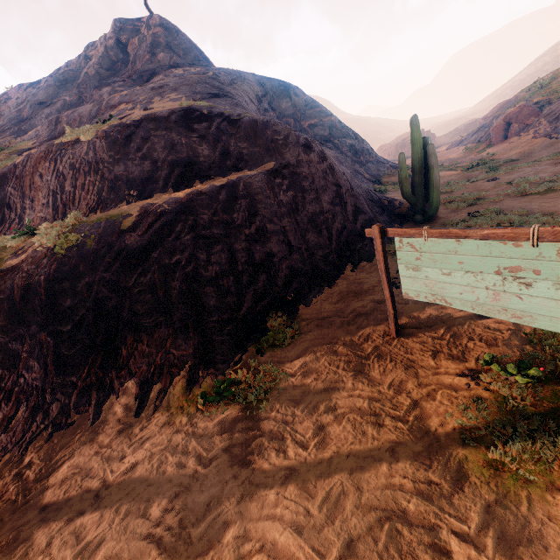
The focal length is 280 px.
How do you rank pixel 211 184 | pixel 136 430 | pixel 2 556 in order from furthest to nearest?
pixel 211 184 > pixel 136 430 > pixel 2 556

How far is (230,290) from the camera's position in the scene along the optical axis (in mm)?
6754

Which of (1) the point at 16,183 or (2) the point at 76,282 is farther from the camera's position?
(1) the point at 16,183

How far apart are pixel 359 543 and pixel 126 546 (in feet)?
8.37

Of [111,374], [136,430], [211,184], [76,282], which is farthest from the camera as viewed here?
[211,184]

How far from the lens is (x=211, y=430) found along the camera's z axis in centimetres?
437

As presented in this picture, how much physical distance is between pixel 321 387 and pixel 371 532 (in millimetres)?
2092

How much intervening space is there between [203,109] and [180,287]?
8.72 meters

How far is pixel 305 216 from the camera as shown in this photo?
30.5 feet

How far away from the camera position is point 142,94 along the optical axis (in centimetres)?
1702

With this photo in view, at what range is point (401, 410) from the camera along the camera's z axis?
399cm

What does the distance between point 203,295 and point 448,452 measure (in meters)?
5.17

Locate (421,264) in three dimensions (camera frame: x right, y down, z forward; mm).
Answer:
(2261, -245, 4480)

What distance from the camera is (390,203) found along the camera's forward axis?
43.7 ft

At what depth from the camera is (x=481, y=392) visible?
3.90 meters

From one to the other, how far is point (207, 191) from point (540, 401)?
8101mm

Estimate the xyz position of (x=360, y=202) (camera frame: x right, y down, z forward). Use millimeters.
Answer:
(3164, -3027, 10945)

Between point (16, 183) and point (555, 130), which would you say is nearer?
point (16, 183)

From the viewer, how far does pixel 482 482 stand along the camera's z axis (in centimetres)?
294

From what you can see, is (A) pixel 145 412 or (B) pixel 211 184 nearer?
(A) pixel 145 412

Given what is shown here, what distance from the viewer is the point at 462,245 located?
12.6 feet

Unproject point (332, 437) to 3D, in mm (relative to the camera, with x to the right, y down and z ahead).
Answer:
(743, 2204, 3930)

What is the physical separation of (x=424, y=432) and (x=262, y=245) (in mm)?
5768
